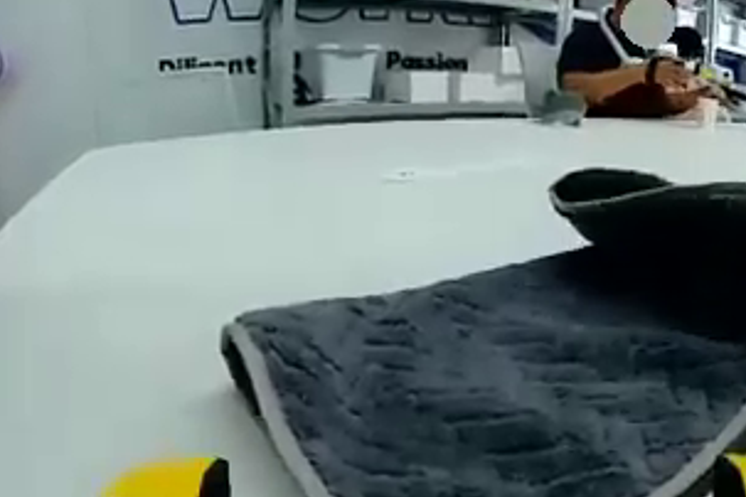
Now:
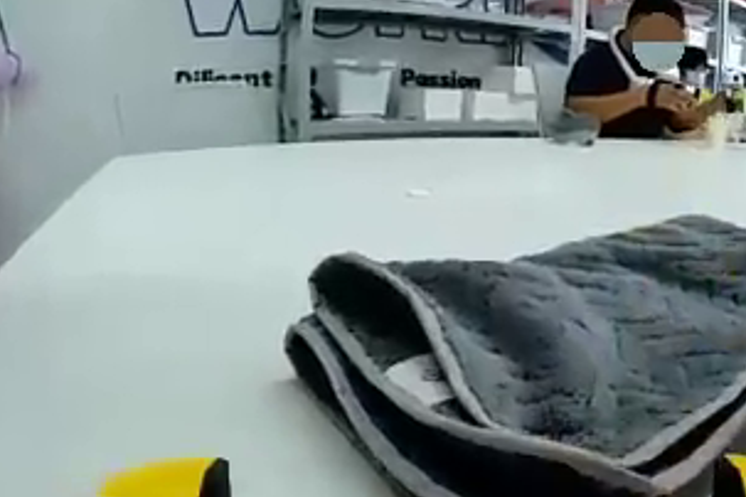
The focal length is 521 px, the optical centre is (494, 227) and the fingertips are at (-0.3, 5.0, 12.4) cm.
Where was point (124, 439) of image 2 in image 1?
[71, 452]
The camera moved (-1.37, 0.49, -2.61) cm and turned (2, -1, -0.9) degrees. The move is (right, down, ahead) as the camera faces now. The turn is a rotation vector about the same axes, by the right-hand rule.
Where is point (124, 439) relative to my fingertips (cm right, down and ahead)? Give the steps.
Same point in image 1: (71, 452)
Lens distortion: too large to triangulate
Depth ≈ 17.0 cm
Right of the camera ≈ -16.2 cm
Down from the camera ≈ 9.3 cm
From the fingertips = (right, down, depth) − fingertips = (-16.2, 9.3, 17.0) − (-0.3, 5.0, 12.4) = (-15.9, 4.3, 4.6) cm
If I closed now, would that point be between the fingertips? no
